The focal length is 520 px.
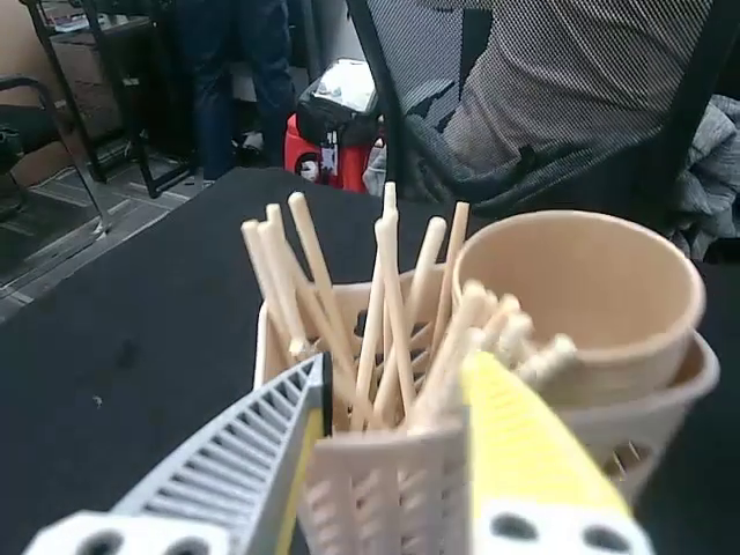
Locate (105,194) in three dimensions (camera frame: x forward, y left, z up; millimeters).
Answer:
(2004, 957, 287)

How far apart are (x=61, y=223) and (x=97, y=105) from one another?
462 millimetres

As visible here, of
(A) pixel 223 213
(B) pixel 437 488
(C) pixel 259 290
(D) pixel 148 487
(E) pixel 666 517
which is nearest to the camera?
(D) pixel 148 487

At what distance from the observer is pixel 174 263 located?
1.634 ft

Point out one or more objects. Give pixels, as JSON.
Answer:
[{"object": "basket", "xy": [646, 412]}]

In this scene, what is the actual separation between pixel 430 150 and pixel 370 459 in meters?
0.676

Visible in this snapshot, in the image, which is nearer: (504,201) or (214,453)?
(214,453)

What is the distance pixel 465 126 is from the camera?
0.754 metres

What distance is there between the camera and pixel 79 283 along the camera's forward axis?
483 millimetres

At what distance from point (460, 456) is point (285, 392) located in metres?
0.076

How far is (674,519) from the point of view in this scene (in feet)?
0.934

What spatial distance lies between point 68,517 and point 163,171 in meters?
1.927

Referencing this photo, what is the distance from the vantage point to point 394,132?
0.830 meters

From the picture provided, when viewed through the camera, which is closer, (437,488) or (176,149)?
(437,488)

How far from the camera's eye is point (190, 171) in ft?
6.832

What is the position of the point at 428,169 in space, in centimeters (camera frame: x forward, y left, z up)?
(80.6, -10.9, 15.5)

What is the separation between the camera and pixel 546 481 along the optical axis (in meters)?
0.085

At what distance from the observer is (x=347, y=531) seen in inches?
7.15
